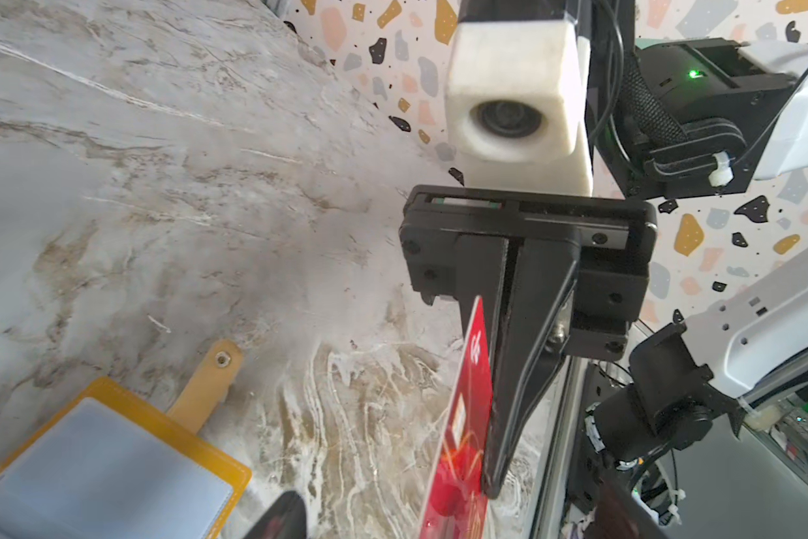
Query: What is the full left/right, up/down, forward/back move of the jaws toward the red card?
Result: right: 0.1 in, up: 0.1 in, forward: 0.4 in
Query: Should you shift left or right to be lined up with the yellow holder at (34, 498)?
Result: left
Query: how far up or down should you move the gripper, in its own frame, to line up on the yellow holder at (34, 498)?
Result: down: 3.9 in
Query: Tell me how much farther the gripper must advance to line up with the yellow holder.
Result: approximately 3.2 in
